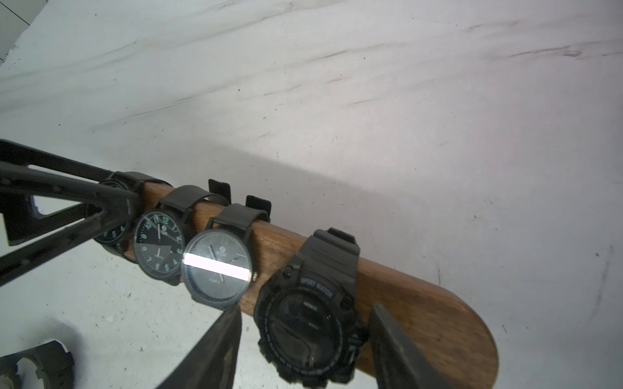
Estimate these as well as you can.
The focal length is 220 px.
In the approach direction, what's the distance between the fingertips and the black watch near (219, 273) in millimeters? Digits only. 26
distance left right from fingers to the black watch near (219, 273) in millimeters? left by 46
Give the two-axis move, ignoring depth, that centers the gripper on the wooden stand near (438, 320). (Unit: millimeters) right by 63, down by 8
